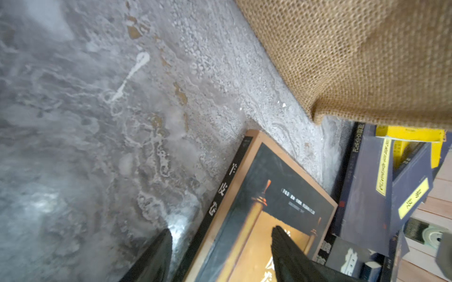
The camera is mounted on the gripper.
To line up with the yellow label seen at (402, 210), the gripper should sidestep right.
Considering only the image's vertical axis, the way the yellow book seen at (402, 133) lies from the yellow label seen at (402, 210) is up.
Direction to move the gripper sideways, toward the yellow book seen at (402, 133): right.
